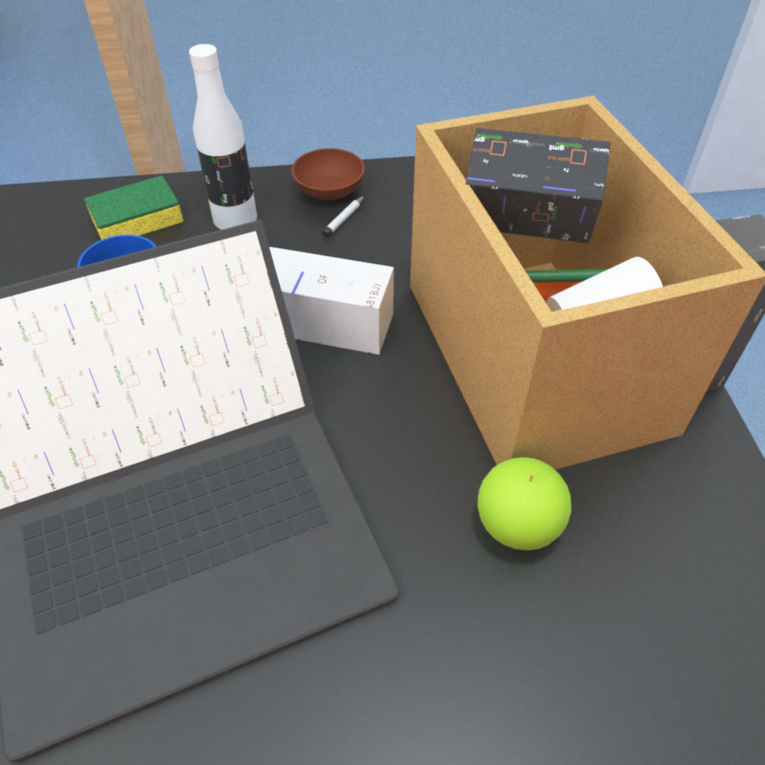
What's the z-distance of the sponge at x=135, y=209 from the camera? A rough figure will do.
95 centimetres.
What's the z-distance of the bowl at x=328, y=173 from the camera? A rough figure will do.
105 centimetres.
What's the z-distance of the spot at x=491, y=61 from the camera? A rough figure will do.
283 centimetres.
